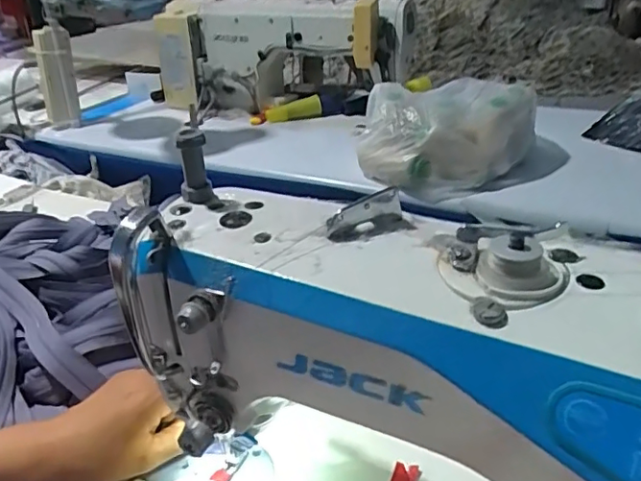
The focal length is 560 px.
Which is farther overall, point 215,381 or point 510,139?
point 510,139

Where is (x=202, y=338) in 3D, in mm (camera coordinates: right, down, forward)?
(-66, 55, 314)

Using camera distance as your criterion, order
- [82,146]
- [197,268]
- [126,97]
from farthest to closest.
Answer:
[126,97] → [82,146] → [197,268]

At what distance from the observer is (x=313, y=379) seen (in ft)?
0.89

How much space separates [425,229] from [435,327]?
67 mm

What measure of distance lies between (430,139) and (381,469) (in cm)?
52.4

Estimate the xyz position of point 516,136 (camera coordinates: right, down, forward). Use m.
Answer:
(0.300, -0.159, 0.878)

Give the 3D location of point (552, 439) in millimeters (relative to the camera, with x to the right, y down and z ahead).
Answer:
(84, 72, 208)

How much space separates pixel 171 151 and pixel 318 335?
87.4cm

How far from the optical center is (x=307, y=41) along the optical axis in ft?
3.84

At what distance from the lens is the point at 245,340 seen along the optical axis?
278mm

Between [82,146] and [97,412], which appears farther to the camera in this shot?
[82,146]

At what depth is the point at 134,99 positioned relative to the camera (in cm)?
136.3

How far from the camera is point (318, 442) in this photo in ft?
1.48

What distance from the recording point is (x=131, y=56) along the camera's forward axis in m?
1.51

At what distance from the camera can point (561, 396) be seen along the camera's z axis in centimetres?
20.6

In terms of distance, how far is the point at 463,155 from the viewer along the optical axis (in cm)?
81.7

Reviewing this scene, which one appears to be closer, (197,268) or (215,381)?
(197,268)

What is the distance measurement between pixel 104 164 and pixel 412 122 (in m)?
0.61

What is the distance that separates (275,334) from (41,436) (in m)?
0.24

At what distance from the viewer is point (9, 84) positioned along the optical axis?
119.6 centimetres

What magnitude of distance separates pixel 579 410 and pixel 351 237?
12.1cm

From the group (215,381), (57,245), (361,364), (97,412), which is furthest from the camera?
(57,245)
